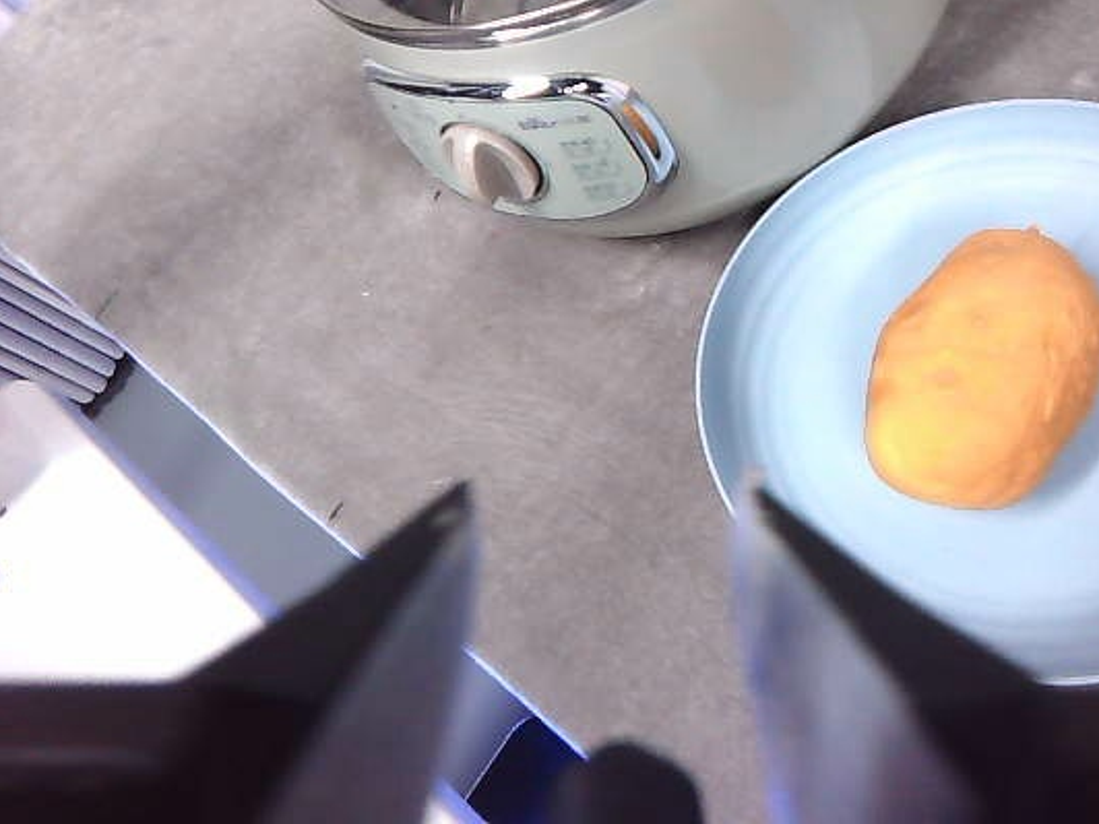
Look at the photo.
(1) Scanning the photo from top to bottom, which of the potato or the steamer would you reach first?
Solution: the steamer
(2) If the arms must not cross, with one working from the image's left and the other from its right, which object goes to the right arm, the potato or the steamer?
Solution: the potato
(3) Would a person facing the camera see the potato to the left of the steamer?
Solution: yes
